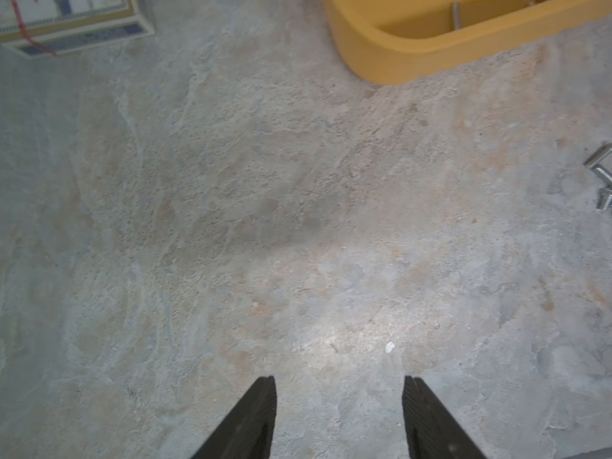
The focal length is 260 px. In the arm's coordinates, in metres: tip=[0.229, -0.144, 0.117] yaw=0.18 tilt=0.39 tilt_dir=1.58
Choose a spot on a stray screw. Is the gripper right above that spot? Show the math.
Stray screw: pixel (607, 148)
Going straight down, the gripper lands at: (333, 297)
Offset right in the picture ≈ 0.208 m
Offset up in the picture ≈ 0.106 m
Picture right, in the arm's axes = (cos(yaw), sin(yaw)) = (cos(0.18), sin(0.18)) = (0.984, 0.179)
Picture up, in the arm's axes = (-sin(yaw), cos(yaw)) = (-0.179, 0.984)
Move = offset right × picture right + offset up × picture up = 0.208 × (0.984, 0.179) + 0.106 × (-0.179, 0.984) = (0.186, 0.142) m
New position = tip + move = (0.229, -0.144) + (0.186, 0.142) = (0.415, -0.002) m
Length of the move = √(0.186² + 0.142²) = 0.234 m
Lined up (within 0.02 m)? 0.234 ≥ 0.02, so no
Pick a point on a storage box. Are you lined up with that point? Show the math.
Storage box: pixel (39, 27)
Going straight down, the gripper lands at: (333, 297)
Offset right in the picture ≈ -0.178 m
Offset up in the picture ≈ 0.168 m
Picture right, in the arm's axes = (cos(yaw), sin(yaw)) = (cos(0.18), sin(0.18)) = (0.984, 0.179)
Picture up, in the arm's axes = (-sin(yaw), cos(yaw)) = (-0.179, 0.984)
Move = offset right × picture right + offset up × picture up = -0.178 × (0.984, 0.179) + 0.168 × (-0.179, 0.984) = (-0.205, 0.133) m
New position = tip + move = (0.229, -0.144) + (-0.205, 0.133) = (0.024, -0.011) m
Length of the move = √((-0.205)² + 0.133²) = 0.244 m
Lined up (within 0.02 m)? 0.244 ≥ 0.02, so no
